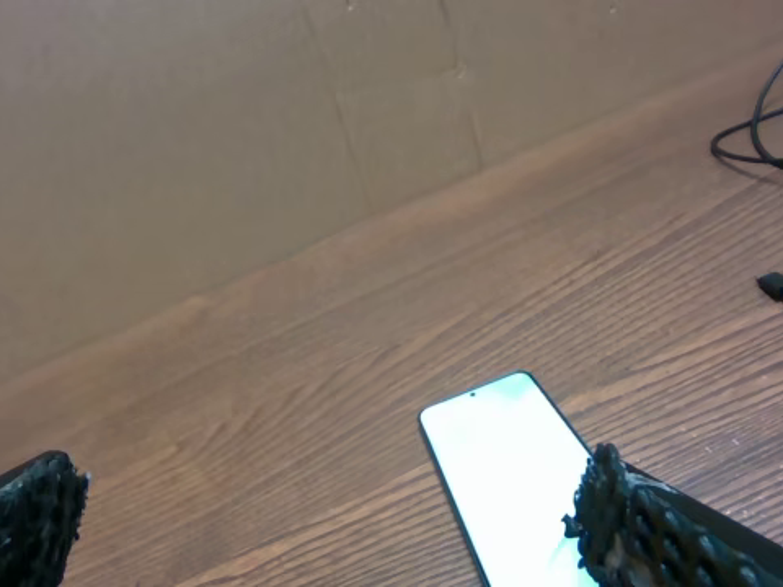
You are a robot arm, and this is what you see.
Operator: How far away along the pointing direction is the smartphone seen at <508, 449> from the gripper fingertips?
A. 36.5cm B. 23.9cm C. 15.6cm D. 55.7cm
Robot: C. 15.6cm
Operator: Is the smartphone seen at <508, 449> left or right of the gripper, and by how much?
A. right 9.6cm B. left 9.6cm
Robot: A. right 9.6cm
